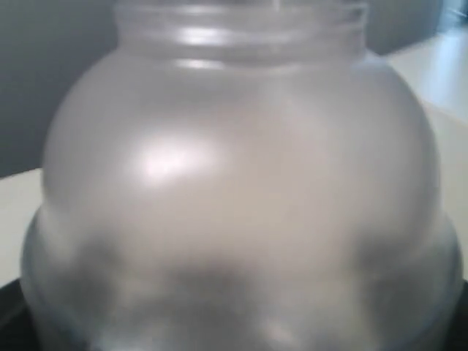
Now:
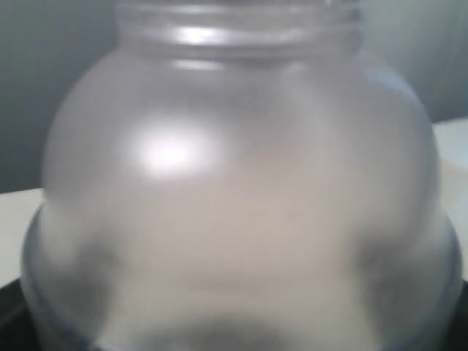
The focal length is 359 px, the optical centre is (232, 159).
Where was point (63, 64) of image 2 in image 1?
[11, 37]
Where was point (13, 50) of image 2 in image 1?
out of view
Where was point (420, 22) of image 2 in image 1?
out of view
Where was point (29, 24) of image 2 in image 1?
out of view
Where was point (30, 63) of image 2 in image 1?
out of view
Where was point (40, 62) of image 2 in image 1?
out of view
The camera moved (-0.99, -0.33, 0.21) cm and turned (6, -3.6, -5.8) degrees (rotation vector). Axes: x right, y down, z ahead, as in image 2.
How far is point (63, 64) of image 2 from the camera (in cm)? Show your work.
Match in image 1: (11, 37)
Lens distortion: small
Without the rotation = (11, 37) rotated by (-6, 3.6, 5.8) degrees = (58, 62)
Parallax in x = 58 − 63 = -5 px, too small to triangulate
Estimated depth ≈ 75.3 cm
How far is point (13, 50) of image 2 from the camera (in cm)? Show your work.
Match in image 1: out of view, so can't triangulate
Estimated depth ≈ 69.9 cm
